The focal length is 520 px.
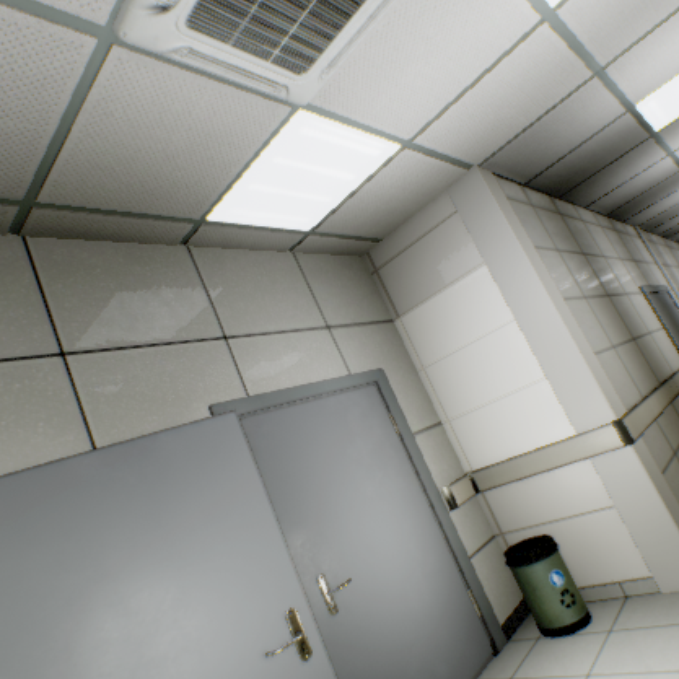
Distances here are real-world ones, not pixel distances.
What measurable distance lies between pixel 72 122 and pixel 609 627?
164 inches

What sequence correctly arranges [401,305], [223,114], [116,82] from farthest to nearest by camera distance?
[401,305] → [223,114] → [116,82]

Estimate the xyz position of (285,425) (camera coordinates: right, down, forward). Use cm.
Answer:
(-35, 55, 327)

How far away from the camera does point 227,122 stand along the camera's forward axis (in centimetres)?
253

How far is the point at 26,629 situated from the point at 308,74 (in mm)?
2520

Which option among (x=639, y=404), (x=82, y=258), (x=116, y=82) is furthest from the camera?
(x=639, y=404)

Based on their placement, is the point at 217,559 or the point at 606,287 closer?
the point at 217,559

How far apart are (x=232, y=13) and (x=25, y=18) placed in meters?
0.70

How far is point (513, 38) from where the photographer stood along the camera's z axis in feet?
9.43

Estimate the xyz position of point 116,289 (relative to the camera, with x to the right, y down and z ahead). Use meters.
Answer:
(-1.26, -0.28, 2.90)

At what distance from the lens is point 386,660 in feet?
9.79

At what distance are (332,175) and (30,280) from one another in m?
1.88

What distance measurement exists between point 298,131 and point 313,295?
4.98 feet

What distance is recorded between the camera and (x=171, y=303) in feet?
10.2

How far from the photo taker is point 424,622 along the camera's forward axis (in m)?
3.31

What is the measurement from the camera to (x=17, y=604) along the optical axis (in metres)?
1.83

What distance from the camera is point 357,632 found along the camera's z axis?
293 cm

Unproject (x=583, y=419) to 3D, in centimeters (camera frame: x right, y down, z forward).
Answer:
(174, 58, 379)

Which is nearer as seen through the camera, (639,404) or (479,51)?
(479,51)

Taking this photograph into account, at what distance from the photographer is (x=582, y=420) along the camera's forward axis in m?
3.80

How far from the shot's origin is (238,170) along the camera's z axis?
2.91 metres

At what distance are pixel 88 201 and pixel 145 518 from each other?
160cm

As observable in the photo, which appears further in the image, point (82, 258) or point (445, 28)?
point (82, 258)
